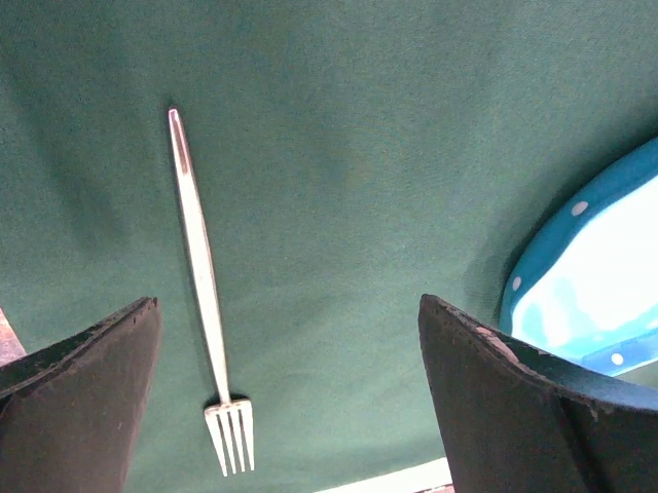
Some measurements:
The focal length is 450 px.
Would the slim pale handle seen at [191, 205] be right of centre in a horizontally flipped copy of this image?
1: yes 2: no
1: yes
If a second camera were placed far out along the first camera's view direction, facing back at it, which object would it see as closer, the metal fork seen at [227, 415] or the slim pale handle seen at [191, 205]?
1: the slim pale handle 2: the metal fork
2: the metal fork
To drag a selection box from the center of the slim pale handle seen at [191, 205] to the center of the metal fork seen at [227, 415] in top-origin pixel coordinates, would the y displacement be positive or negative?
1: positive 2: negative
1: positive
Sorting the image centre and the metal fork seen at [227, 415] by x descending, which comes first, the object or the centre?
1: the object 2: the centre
2: the centre
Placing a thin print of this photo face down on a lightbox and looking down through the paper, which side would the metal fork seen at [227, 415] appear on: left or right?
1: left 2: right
2: right
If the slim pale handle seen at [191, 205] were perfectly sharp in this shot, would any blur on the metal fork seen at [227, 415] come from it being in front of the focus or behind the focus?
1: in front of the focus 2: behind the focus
2: behind the focus
